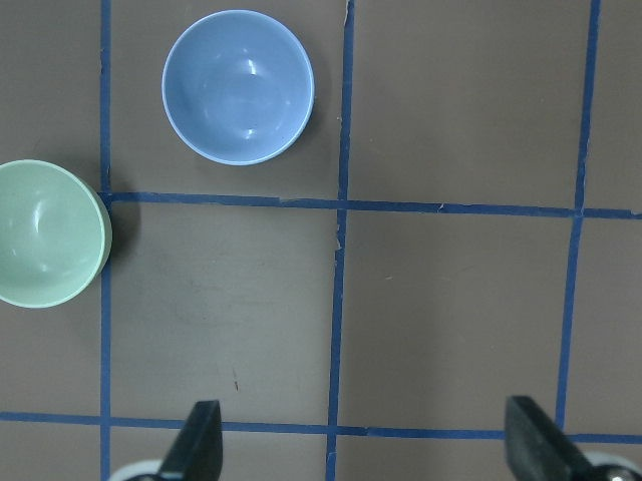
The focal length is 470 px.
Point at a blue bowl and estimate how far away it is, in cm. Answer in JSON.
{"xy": [238, 86], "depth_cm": 45.6}
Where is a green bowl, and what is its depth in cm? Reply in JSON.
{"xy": [46, 232], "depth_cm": 47.1}
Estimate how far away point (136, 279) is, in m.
0.484
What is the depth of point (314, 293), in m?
0.483
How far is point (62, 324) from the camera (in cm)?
48.8
